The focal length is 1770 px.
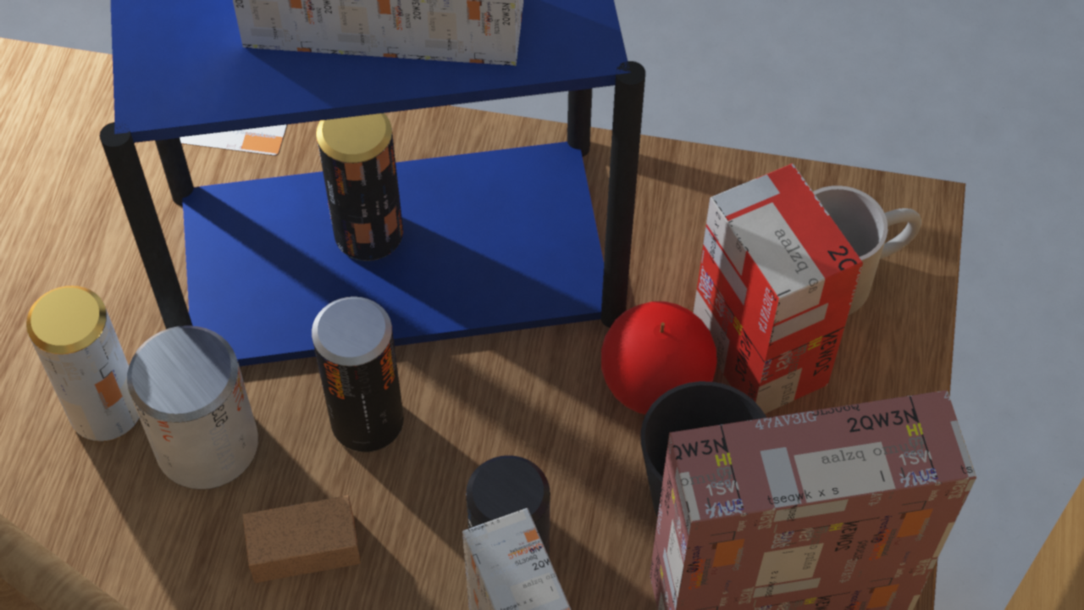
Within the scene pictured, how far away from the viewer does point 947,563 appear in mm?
2158

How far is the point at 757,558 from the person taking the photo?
1.074m

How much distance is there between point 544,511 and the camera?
3.626 ft

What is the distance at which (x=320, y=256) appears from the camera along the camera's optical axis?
1.347 metres

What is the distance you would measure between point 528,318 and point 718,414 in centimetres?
17.8

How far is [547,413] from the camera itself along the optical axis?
1.289 metres

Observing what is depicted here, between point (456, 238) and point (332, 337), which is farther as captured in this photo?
point (456, 238)

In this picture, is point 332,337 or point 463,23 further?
point 332,337

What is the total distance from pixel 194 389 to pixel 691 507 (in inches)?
14.12

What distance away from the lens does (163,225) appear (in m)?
1.374

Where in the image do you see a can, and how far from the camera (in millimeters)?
[83,361], 1178 millimeters

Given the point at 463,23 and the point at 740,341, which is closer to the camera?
the point at 463,23

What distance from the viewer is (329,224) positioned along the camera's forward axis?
53.64 inches

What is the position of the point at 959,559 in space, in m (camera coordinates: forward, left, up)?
(2.161, -0.511, -0.311)

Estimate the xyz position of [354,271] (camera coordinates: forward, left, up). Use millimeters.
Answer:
(1340, 142, 25)

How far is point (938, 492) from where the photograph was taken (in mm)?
1036

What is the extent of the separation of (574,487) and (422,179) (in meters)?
0.286

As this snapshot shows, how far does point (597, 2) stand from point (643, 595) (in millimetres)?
404
